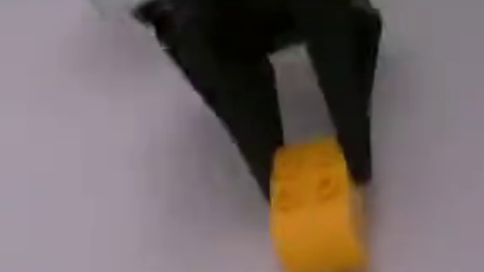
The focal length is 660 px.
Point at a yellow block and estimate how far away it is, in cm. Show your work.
Pixel: (316, 205)
Edges: (272, 216), (360, 206)
Size in the image = √((360 - 272)² + (216 - 206)²) = 89 px
True size ≈ 3.4 cm
Depth = focal length × true size / size in the image = 660 × 3.4 / 89 = 25.2 cm
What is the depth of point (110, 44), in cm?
41.8
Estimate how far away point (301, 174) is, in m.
0.263
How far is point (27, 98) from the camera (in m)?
0.402
